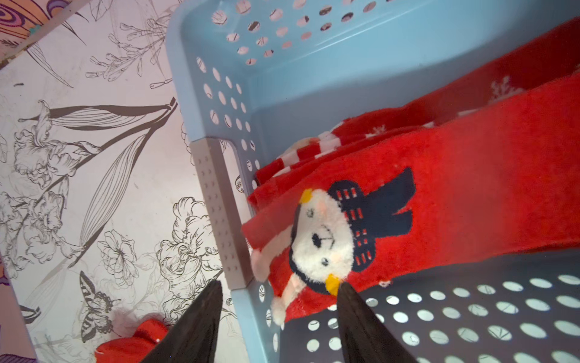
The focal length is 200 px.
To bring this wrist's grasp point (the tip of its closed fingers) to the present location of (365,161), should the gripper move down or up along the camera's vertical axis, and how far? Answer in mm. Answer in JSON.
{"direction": "up", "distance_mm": 58}

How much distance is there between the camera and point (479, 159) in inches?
4.25

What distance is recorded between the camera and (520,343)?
0.335ft

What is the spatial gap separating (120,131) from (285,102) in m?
0.184

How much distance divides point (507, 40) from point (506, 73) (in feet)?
0.094

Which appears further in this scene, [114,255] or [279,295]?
[114,255]

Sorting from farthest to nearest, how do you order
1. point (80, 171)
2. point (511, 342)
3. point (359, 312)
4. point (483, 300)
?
point (80, 171) > point (483, 300) > point (511, 342) > point (359, 312)

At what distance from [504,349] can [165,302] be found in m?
0.276

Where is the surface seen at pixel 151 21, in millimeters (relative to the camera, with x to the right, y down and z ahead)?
(-127, -144, 201)

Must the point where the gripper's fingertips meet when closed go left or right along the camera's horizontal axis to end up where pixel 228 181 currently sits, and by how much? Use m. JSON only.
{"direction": "left", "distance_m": 0.030}

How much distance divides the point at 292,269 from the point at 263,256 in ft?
0.102

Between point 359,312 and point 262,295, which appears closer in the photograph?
point 359,312

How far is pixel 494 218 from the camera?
0.113 meters

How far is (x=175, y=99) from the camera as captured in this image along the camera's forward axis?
202 mm

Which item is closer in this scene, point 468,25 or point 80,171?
point 468,25

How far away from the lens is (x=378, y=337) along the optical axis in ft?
0.207

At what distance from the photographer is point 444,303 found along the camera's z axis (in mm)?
134

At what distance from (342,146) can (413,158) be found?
0.040 m

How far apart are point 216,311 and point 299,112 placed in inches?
5.59

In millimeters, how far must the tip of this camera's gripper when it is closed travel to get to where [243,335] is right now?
41

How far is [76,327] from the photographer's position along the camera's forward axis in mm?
261

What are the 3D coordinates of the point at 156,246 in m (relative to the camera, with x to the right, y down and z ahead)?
(-0.136, 0.071, 0.223)

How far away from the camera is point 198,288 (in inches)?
8.51

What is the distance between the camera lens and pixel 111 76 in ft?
0.709

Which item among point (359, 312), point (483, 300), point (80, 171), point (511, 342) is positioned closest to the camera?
point (359, 312)

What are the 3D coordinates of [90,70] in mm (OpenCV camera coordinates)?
(-207, -109, 221)

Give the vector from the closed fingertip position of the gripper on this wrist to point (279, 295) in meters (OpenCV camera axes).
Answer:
(-0.001, 0.013, 0.022)
